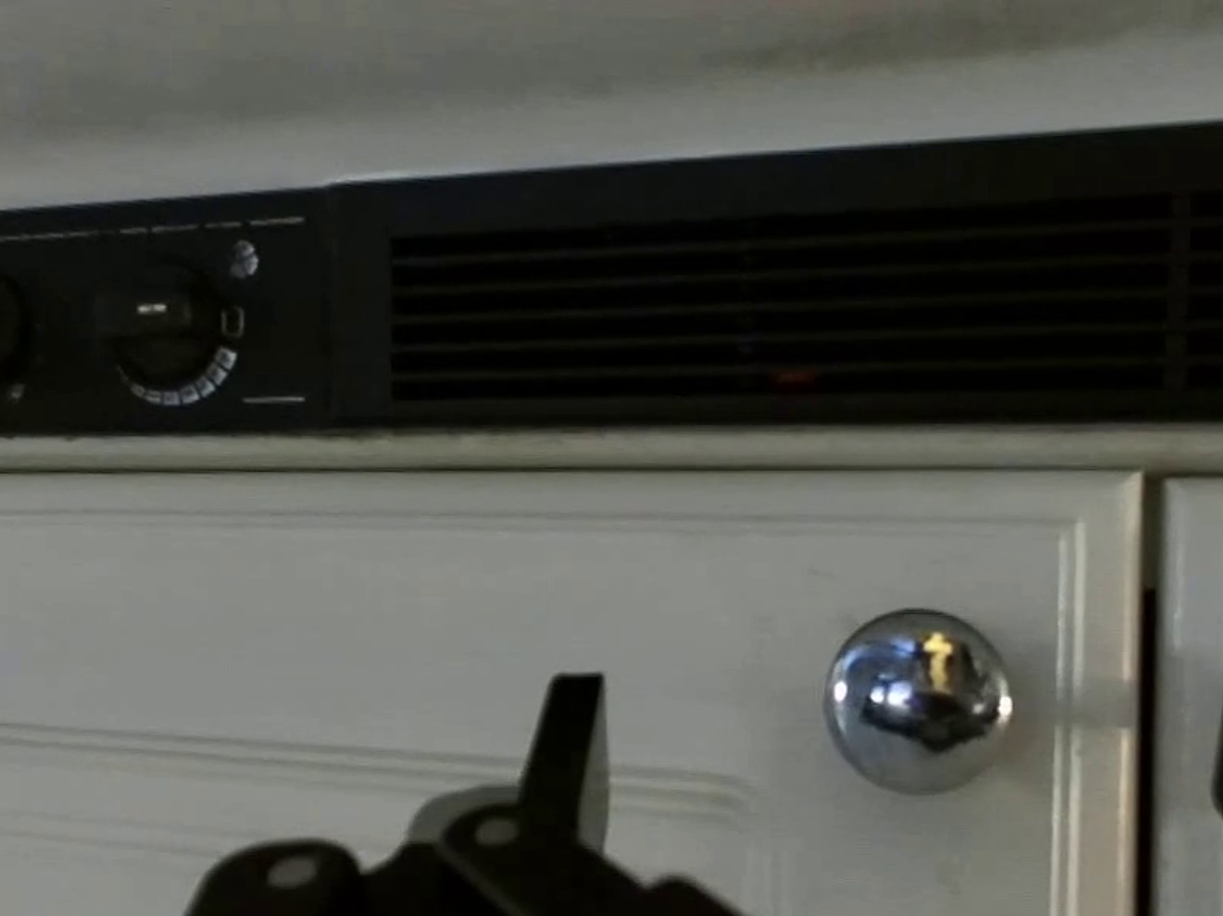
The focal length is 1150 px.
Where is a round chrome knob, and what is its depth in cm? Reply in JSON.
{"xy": [915, 701], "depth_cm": 19.7}
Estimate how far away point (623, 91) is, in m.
0.222
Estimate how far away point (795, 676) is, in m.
0.221
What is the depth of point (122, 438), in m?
0.262
